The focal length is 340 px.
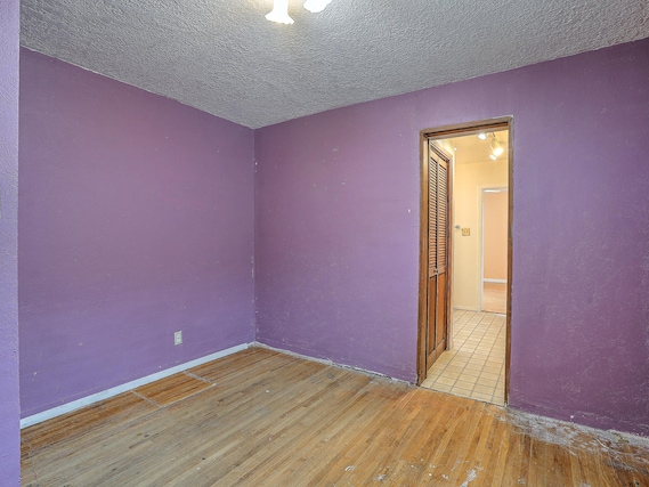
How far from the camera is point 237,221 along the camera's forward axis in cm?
367

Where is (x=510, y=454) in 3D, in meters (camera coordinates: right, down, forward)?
(1.07, 1.21, 1.93)

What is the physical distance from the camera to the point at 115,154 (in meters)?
2.66

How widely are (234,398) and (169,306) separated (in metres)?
1.03

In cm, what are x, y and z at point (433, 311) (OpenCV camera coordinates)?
(107, 67, 329)

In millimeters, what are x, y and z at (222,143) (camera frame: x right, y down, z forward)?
(-1039, -1029, 3489)

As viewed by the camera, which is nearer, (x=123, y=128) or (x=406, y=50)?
(x=406, y=50)

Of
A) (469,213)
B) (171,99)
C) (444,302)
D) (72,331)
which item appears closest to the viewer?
(72,331)

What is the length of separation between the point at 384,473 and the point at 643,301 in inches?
72.6

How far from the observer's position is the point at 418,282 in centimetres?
282

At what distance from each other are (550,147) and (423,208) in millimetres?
952

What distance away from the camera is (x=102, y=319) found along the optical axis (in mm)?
2595

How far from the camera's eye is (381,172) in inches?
117

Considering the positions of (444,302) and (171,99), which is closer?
(171,99)

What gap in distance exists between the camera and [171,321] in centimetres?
306

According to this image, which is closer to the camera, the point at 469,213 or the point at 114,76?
the point at 114,76

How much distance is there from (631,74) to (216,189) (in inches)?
130

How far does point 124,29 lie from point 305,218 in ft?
6.65

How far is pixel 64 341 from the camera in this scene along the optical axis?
2399 millimetres

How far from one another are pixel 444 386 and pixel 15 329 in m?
2.79

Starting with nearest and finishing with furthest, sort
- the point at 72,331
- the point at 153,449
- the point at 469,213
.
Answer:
the point at 153,449 < the point at 72,331 < the point at 469,213

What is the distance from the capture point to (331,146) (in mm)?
3261

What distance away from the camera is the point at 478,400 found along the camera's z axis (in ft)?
8.41
